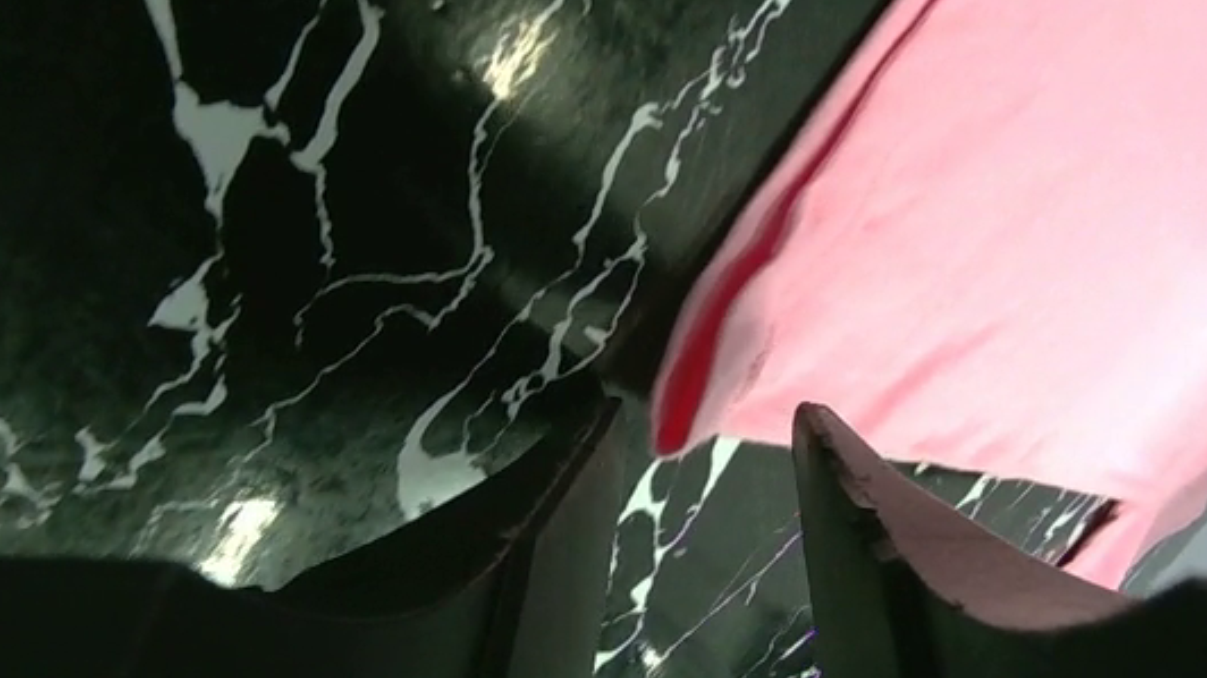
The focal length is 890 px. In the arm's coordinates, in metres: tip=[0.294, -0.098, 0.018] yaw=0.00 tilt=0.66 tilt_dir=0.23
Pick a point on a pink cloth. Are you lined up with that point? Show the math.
Pink cloth: at (1101, 202)
Going straight down, the gripper lands at: (671, 390)
Offset right in the picture ≈ 0.127 m
Offset up in the picture ≈ -0.010 m, ignoring height (the point only appears above the landing spot because of the viewpoint)
Picture right, in the arm's axes = (cos(yaw), sin(yaw)) = (cos(0.00), sin(0.00)) = (1.000, 0.000)
Picture up, in the arm's axes = (-sin(yaw), cos(yaw)) = (0.000, 1.000)
Move = offset right * picture right + offset up * picture up = 0.127 * (1.000, 0.000) + (-0.010) * (0.000, 1.000) = (0.127, -0.010) m
Goal = tip + move = (0.294, -0.098) + (0.127, -0.010) = (0.421, -0.108) m
Distance to move = sqrt(0.127^2 + (-0.010)^2) = 0.127 m
Lined up (within 0.02 m)? 0.127 >= 0.02, so no
